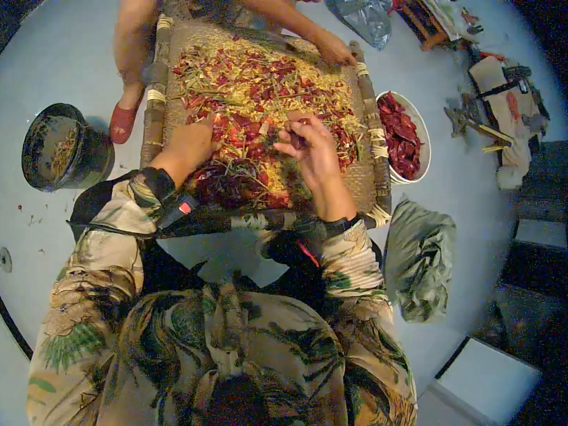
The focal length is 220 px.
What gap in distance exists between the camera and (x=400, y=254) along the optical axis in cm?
86.0

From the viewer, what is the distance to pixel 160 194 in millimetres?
268

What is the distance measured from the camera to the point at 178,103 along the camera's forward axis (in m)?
0.399

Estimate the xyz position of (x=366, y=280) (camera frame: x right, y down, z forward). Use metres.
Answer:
(0.141, 0.111, 0.339)

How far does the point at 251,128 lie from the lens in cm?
46.3

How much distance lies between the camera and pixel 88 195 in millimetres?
240

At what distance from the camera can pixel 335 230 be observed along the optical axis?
13.35 inches

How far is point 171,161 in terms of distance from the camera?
286mm

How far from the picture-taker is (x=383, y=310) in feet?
0.971

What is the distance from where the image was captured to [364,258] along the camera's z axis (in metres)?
0.340
